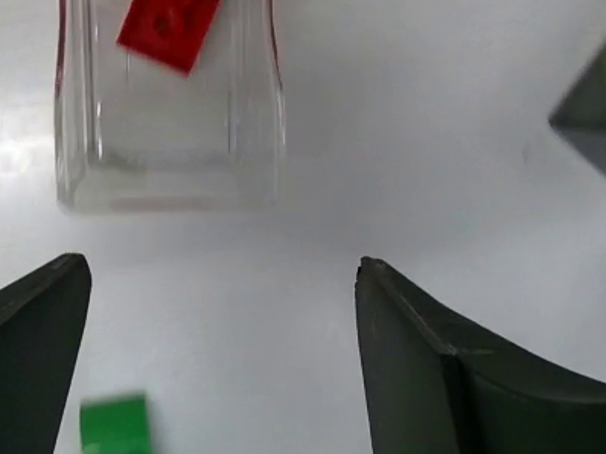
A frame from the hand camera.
With respect to the fingers, the green lego at (116, 434) is located on the left.
The fingertips would draw even with the green lego at (116, 434) after a forward move of 11 millimeters.
